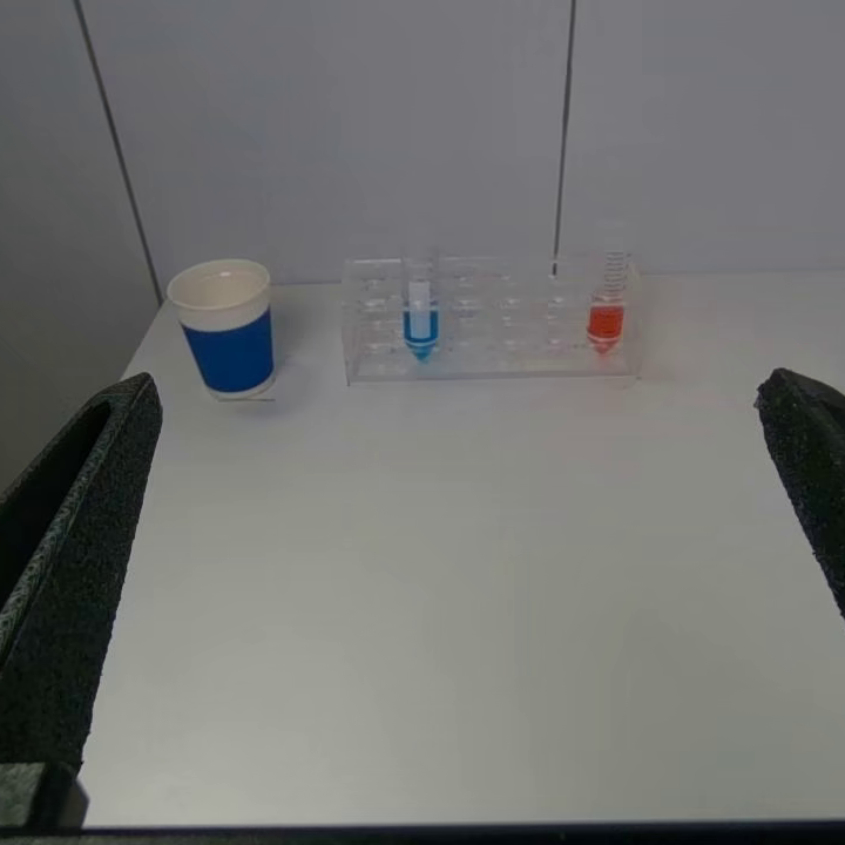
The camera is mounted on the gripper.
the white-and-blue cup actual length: 4 inches.
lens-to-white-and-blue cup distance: 24 inches.
